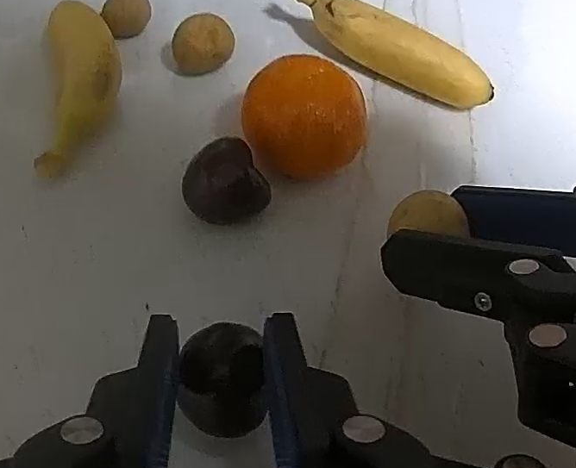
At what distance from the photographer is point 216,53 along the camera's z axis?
0.212m

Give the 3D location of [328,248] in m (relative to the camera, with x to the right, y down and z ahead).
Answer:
(0.014, 0.005, 0.180)

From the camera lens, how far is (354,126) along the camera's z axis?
184 millimetres

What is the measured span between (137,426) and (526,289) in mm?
79

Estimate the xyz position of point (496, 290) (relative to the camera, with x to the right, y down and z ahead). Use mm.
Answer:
(49, 14, 117)

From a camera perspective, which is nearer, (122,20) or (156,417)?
(156,417)

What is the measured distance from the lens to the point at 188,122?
0.668ft

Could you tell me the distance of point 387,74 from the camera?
0.237 metres

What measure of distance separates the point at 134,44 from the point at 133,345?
148mm

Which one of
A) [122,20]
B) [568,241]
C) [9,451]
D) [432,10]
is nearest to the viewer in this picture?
[9,451]

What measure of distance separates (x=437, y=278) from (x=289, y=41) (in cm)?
16.3

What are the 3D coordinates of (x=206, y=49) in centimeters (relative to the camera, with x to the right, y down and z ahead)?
(-3.3, -7.6, 20.8)

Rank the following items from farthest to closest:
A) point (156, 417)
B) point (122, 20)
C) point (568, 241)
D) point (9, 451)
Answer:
point (122, 20) > point (568, 241) > point (9, 451) > point (156, 417)

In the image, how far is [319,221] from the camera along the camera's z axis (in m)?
0.186

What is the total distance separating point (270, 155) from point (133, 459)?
12.4cm

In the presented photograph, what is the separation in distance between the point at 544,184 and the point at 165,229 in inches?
6.70

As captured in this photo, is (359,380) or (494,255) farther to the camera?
(359,380)

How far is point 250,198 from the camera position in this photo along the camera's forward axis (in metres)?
0.167

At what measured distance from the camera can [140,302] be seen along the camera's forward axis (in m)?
0.155

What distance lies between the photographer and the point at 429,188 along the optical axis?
20.8 centimetres

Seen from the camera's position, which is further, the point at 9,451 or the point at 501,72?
the point at 501,72

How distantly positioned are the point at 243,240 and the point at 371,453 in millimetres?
109

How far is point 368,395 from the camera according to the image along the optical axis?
0.498ft
